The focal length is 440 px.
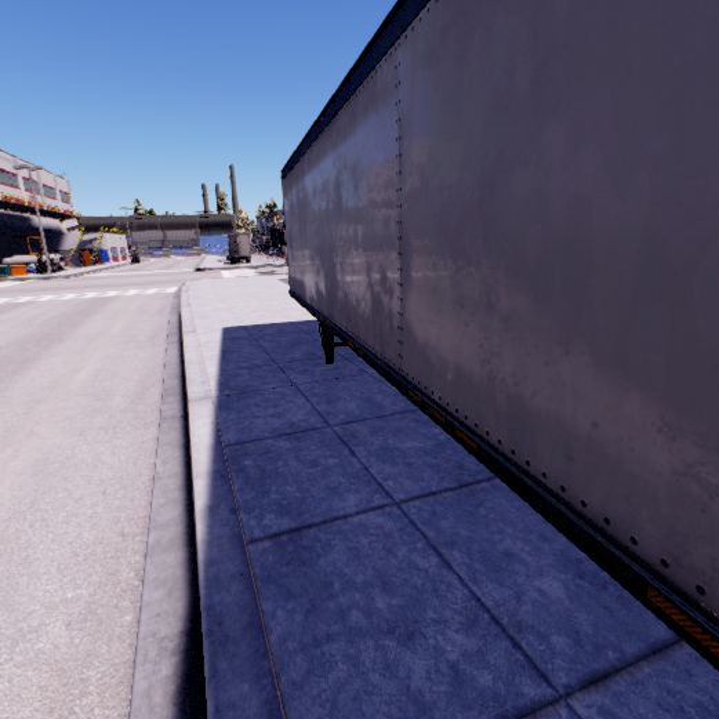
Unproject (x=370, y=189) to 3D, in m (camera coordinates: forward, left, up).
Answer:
(4.04, -0.10, 1.56)

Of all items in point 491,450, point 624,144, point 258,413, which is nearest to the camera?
point 624,144

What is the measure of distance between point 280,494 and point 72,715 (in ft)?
6.19

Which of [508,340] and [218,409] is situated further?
[218,409]

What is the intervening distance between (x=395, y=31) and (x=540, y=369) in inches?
105

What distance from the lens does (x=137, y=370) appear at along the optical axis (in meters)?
8.96

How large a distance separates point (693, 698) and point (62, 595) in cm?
388

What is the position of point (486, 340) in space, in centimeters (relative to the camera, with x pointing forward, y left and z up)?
(241, -69, 10)

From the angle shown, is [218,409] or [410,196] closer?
[410,196]

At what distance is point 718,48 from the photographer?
1.16 metres

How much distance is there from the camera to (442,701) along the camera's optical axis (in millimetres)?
2139

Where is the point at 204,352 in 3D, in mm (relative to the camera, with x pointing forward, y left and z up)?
(9139, 3224, 143)

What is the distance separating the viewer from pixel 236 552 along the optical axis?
315 centimetres

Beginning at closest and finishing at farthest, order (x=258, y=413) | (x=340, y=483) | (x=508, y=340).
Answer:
(x=508, y=340)
(x=340, y=483)
(x=258, y=413)

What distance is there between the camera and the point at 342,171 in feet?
16.1

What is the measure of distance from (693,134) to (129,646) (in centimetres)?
373

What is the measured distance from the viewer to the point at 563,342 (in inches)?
72.4

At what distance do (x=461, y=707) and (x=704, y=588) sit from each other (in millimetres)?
1326

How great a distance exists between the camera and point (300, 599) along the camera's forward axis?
2.76m

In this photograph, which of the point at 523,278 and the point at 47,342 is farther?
the point at 47,342

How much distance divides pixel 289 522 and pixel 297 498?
0.33m

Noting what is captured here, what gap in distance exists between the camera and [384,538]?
3292mm

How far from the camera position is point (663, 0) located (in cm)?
129
